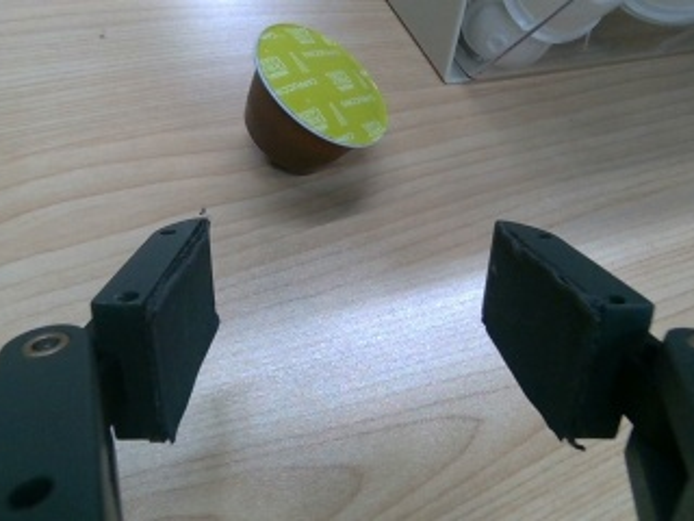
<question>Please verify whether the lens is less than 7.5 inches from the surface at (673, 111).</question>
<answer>No.</answer>
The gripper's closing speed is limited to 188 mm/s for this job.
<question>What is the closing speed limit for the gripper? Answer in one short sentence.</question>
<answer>The closing speed limit is 188 mm/s.</answer>
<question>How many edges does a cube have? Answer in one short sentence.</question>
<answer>A cube has 12 edges.</answer>
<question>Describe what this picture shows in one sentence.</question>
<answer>Two dark gripper fingers are open over a light wood-grain surface, with a brown coffee capsule with a lime-green lid beyond them and part of a container of white items at the top right.</answer>
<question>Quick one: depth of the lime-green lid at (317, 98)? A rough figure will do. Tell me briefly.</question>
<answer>Looks like 6 inches.</answer>
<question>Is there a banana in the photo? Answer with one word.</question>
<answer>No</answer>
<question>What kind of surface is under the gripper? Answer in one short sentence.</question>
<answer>It is a light surface with a wood-grain pattern.</answer>
